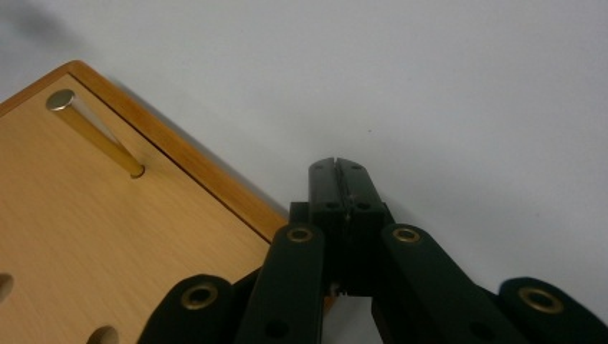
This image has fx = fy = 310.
> Can you tell how far pixel column 109, row 39 is from the camera?
The range from the camera to pixel column 109, row 39 is 197 millimeters.
> distance pixel column 519, row 205 and the peg near column 92, row 132
distance from pixel column 519, row 205 to the peg near column 92, row 132 is roughly 152 millimeters
> Say whether the peg near column 92, row 132 sits closer to the lens than pixel column 215, row 52 does.
Yes.
> Could you tell me how far apart pixel column 109, row 39 and pixel column 215, row 52 really are?
Straight-line distance, pixel column 109, row 39 to pixel column 215, row 52: 76 millimeters.
> Give me the depth of pixel column 462, row 177.
Pixel column 462, row 177 lies at roughly 127 millimeters from the camera.
